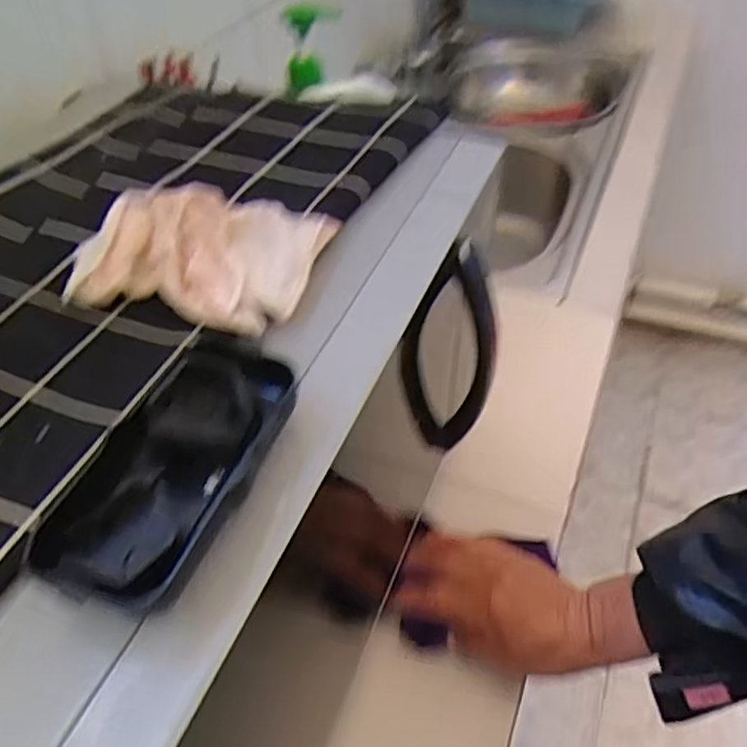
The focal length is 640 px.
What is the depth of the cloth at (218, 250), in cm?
32.0
